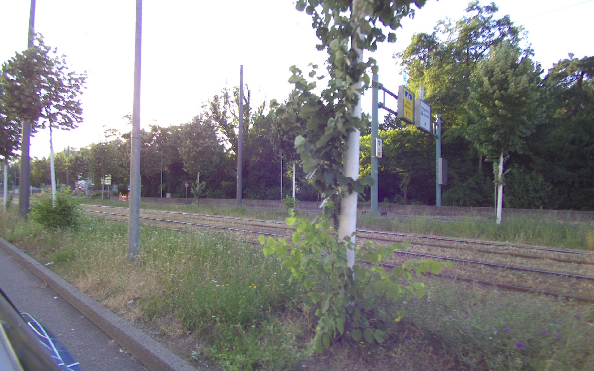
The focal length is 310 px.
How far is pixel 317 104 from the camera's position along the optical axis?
2736mm

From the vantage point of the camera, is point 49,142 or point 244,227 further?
point 244,227

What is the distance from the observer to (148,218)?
51.0ft

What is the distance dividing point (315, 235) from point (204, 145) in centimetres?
1691

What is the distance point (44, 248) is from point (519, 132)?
15169 millimetres

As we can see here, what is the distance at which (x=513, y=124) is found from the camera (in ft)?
36.1

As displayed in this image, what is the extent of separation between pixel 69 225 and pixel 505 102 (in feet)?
48.3

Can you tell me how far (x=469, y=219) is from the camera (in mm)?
10379

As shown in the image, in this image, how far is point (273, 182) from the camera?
3687cm

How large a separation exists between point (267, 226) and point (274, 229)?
1243 millimetres

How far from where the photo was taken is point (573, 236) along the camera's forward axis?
8.84m

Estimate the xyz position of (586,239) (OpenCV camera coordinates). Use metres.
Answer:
(7.93, 1.44, 8.32)

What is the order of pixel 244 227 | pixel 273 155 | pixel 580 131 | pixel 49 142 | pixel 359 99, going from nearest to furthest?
pixel 359 99 < pixel 49 142 < pixel 244 227 < pixel 580 131 < pixel 273 155

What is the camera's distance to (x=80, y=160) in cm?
4363

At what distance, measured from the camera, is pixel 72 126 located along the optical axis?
9.92m

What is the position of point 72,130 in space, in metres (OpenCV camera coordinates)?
(-6.75, -1.60, 9.49)

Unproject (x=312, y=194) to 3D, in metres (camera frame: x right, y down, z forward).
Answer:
(2.14, 1.11, 33.75)

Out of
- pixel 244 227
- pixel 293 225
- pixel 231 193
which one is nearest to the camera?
pixel 244 227

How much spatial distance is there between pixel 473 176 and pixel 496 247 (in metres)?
19.5

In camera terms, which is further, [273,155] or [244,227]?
[273,155]

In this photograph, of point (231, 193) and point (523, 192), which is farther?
point (231, 193)

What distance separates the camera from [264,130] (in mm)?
35759

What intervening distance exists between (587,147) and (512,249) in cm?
1901
